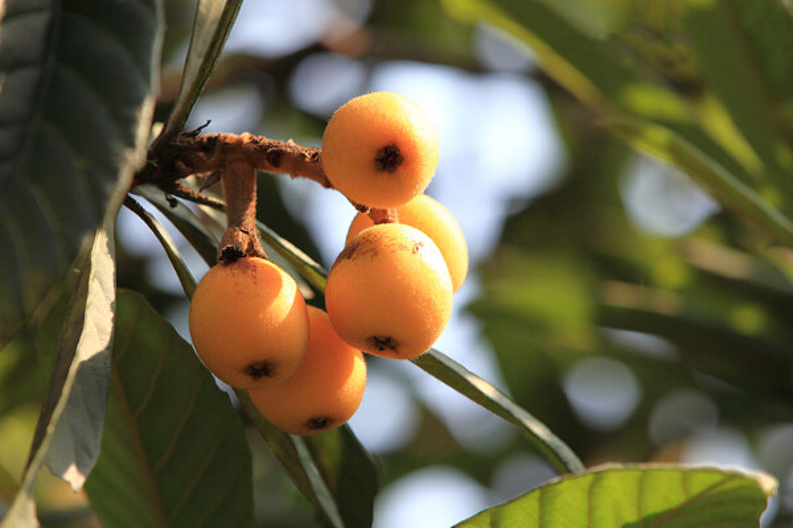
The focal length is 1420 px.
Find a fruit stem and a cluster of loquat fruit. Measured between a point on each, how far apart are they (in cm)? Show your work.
Fruit stem: pixel (239, 214), depth ≈ 43.0 cm
Cluster of loquat fruit: pixel (358, 285), depth ≈ 40.6 cm
Difference in the image plane ≈ 4.2 cm
Depth difference = 43.0 - 40.6 = 2.4 cm
Total distance = √(difference in the image plane² + depth difference²) = √(4.2² + 2.4²) = 4.8 cm
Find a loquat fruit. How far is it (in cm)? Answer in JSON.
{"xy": [390, 292], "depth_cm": 40.6}
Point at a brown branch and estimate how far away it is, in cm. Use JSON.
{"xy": [229, 153], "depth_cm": 43.9}
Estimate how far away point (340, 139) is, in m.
0.416
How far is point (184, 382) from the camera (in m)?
0.473
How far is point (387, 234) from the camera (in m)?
0.412
